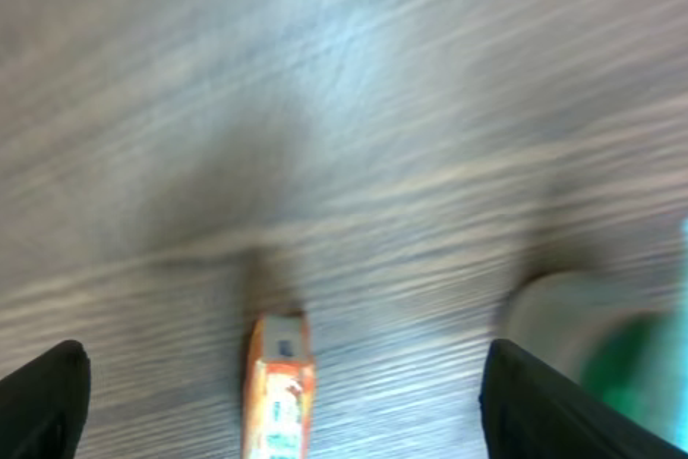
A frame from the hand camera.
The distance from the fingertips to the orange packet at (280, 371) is 0.091 m.
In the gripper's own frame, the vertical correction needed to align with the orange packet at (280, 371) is 0.067 m down.
